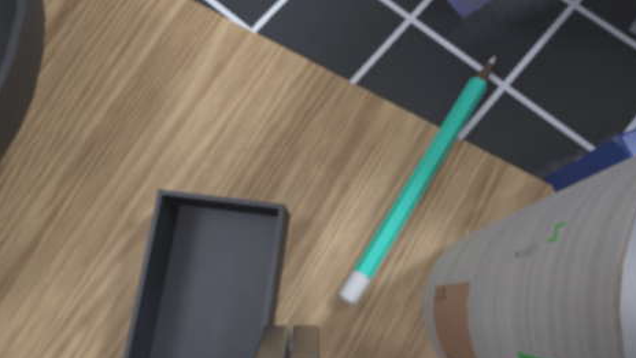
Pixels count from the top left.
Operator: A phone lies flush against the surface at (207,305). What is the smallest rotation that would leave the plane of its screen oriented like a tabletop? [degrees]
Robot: about 0 deg
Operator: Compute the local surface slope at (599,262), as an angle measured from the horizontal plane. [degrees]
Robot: about 90 deg
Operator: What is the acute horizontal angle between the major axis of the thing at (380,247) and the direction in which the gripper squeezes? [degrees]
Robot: about 57 deg
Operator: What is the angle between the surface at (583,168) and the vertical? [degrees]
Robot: about 0 deg
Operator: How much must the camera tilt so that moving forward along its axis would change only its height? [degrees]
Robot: about 16 deg
